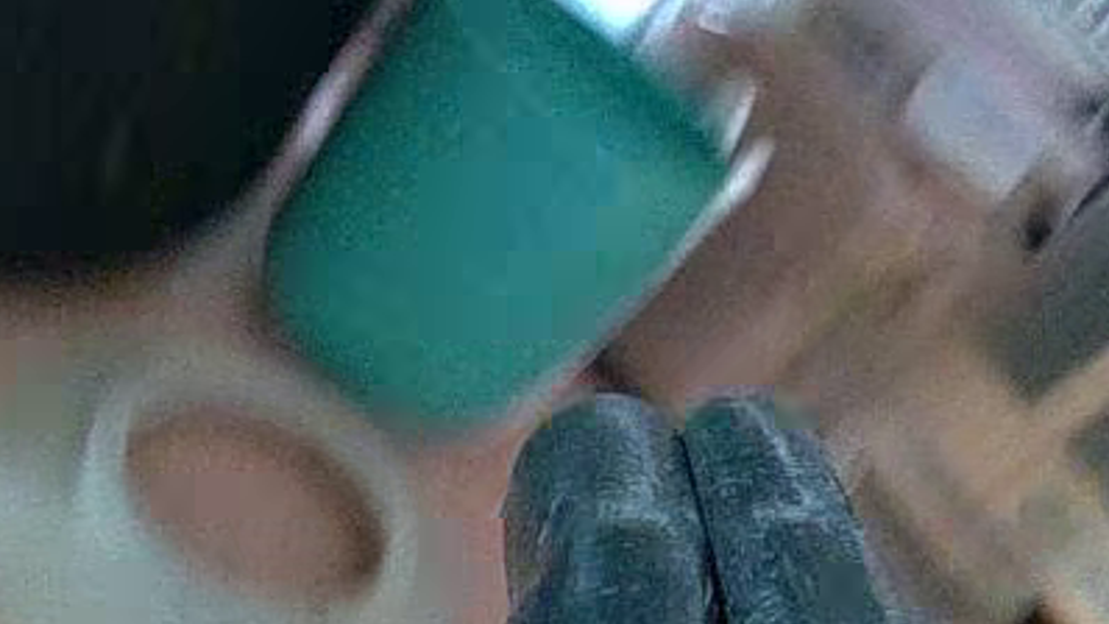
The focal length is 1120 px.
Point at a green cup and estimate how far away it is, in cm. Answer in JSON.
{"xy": [472, 190], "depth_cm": 21.7}
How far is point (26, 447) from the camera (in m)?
0.191
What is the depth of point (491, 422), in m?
0.262
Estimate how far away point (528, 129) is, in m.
0.209
